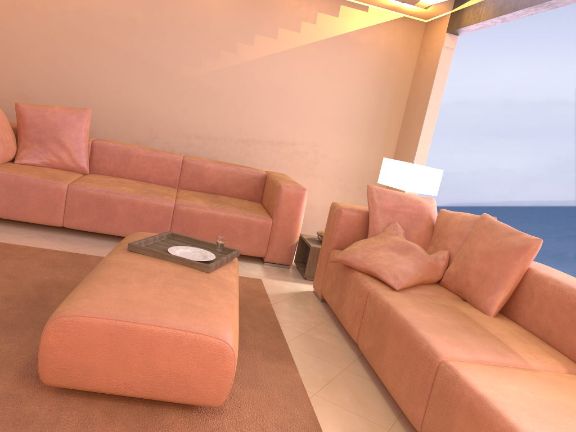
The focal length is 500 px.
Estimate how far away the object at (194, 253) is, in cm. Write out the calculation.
Edge pixels: (167, 249), (216, 257)
True size ≈ 24.6 cm
Size in pixels = √((216 - 167)² + (257 - 249)²) = 50 px
Depth = focal length × true size / size in pixels = 500 × 24.6 / 50 = 246.0 cm
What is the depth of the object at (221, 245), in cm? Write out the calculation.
Edge pixels: (219, 235), (219, 252)
True size ≈ 9.4 cm
Size in pixels = 252 - 235 = 17 px
Depth = focal length × true size / size in pixels = 500 × 9.4 / 17 = 276.5 cm
